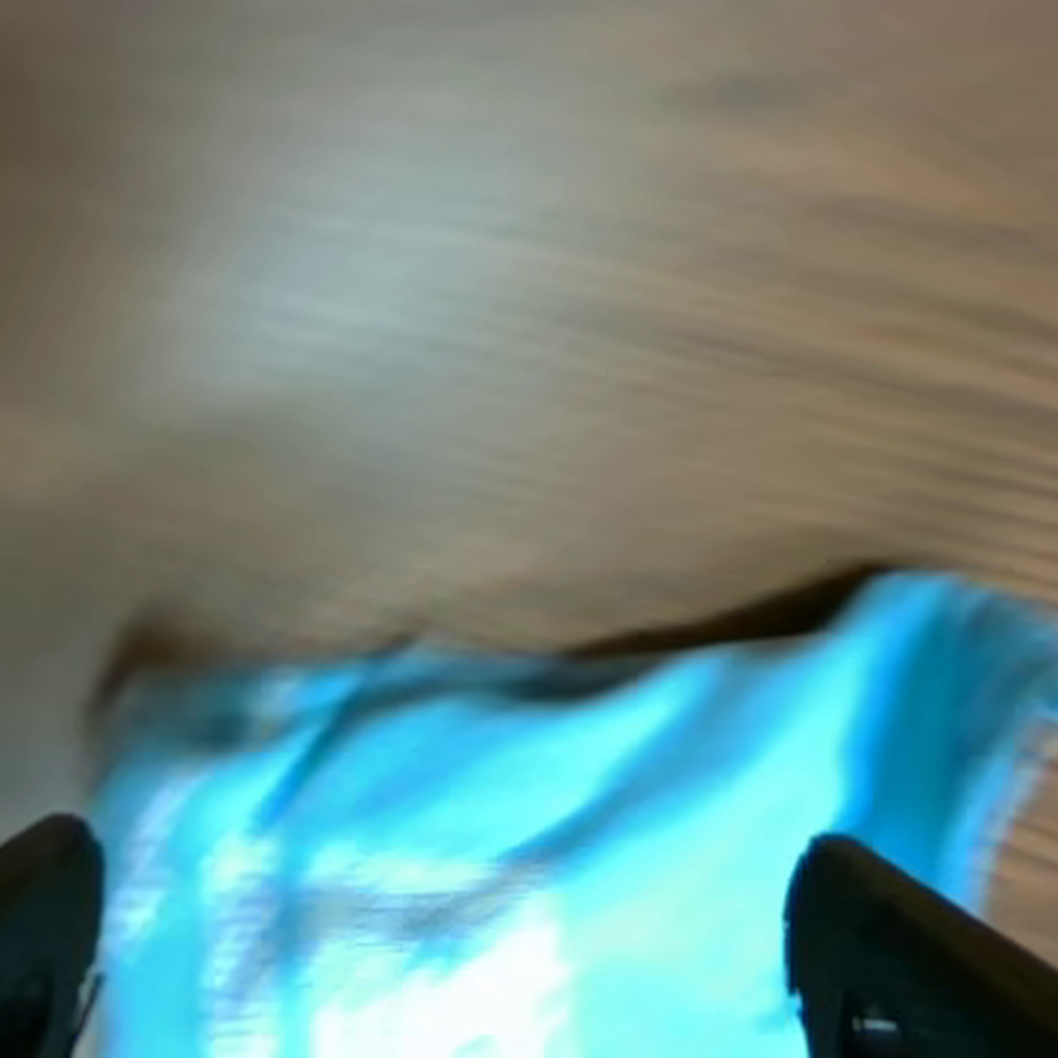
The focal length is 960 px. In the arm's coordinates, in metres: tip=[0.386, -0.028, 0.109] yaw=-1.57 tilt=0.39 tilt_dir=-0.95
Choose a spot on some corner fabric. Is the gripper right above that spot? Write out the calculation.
Corner fabric: at (454, 847)
Going straight down, the gripper lands at: (270, 565)
Error right in the picture ≈ 0.042 m
Error up in the picture ≈ -0.074 m
Picture right, in the arm's axes = (cos(yaw), sin(yaw)) = (cos(-1.57), sin(-1.57)) = (0.001, -1.000)
Picture up, in the arm's axes = (-sin(yaw), cos(yaw)) = (1.000, 0.001)
Move = error right × picture right + error up × picture up = 0.042 × (0.001, -1.000) + (-0.074) × (1.000, 0.001) = (-0.074, -0.042) m
New position = tip + move = (0.386, -0.028) + (-0.074, -0.042) = (0.312, -0.070) m
Length of the move = √((-0.074)² + (-0.042)²) = 0.085 m
Lined up (within 0.02 m)? 0.085 ≥ 0.02, so no
